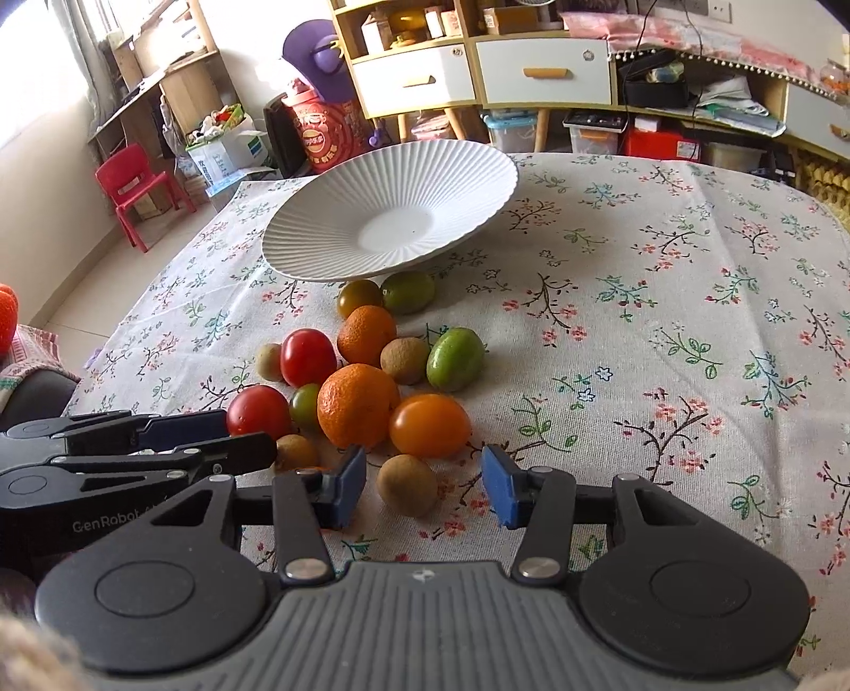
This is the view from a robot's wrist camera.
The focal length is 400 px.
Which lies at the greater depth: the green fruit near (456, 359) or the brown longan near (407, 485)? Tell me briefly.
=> The green fruit, I'd say.
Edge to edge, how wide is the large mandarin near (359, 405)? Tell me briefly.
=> About 4 cm, judging by the image.
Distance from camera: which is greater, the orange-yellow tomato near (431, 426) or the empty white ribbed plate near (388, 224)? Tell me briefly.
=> The empty white ribbed plate is farther.
